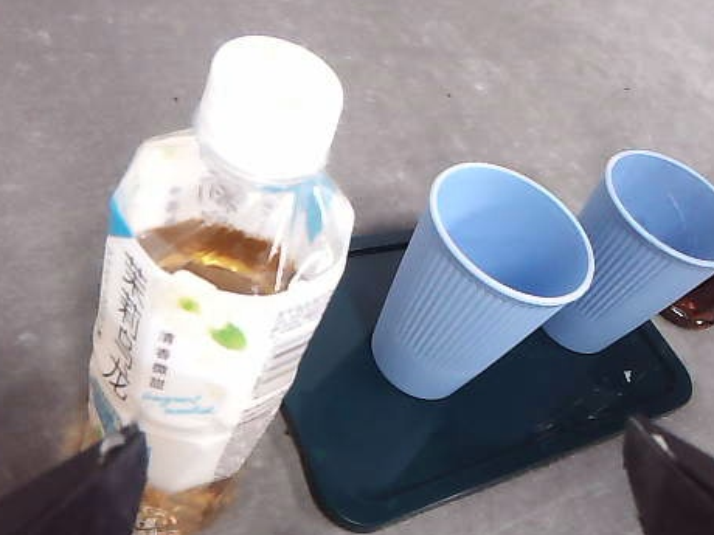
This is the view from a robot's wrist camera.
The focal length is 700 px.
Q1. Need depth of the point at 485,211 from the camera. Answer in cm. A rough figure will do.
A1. About 36 centimetres.

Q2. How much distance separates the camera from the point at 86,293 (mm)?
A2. About 358 millimetres.

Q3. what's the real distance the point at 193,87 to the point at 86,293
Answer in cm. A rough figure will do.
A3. About 18 centimetres.

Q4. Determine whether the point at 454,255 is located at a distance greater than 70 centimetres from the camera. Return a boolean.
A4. False

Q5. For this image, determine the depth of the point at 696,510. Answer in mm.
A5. About 94 millimetres.

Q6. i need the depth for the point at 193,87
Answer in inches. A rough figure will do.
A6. About 19 inches.

